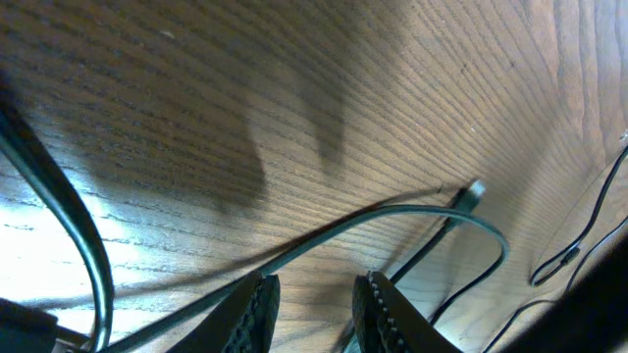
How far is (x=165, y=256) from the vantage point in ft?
0.340

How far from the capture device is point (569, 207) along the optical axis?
35.7 cm

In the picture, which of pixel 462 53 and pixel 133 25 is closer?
pixel 133 25

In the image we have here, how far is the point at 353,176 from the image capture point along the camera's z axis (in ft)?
0.441

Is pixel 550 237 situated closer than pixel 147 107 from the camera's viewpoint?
No

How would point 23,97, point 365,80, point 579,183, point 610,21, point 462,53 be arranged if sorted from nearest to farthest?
1. point 23,97
2. point 365,80
3. point 462,53
4. point 610,21
5. point 579,183

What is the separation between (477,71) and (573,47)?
0.299 feet

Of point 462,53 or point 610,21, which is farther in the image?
point 610,21

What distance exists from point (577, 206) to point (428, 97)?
360 millimetres

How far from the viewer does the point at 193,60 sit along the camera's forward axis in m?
0.081

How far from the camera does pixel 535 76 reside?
179 millimetres

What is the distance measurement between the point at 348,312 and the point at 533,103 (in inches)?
6.63

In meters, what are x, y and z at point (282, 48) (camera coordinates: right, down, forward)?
(-0.010, -0.037, 0.092)

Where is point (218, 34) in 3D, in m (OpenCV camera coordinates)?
(-0.025, -0.036, 0.081)

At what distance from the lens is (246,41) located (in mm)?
86

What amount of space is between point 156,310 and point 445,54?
0.486 ft

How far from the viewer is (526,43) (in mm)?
158

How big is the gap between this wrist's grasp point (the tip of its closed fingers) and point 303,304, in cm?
7.1

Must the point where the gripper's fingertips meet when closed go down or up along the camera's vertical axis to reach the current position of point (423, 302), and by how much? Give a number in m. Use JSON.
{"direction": "down", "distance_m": 0.064}

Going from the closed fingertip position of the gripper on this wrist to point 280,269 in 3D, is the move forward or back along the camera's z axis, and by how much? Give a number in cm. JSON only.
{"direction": "forward", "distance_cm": 4.2}

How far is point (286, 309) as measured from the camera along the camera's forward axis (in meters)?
0.153

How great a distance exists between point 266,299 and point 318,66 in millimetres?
73

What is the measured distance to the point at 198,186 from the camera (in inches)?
3.87

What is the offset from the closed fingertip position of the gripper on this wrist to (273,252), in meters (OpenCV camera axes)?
(-0.017, -0.003, 0.035)

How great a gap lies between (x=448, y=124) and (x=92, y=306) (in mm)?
159

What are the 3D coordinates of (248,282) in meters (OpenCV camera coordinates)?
(-0.018, 0.028, 0.083)

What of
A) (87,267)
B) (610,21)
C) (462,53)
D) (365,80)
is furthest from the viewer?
(610,21)
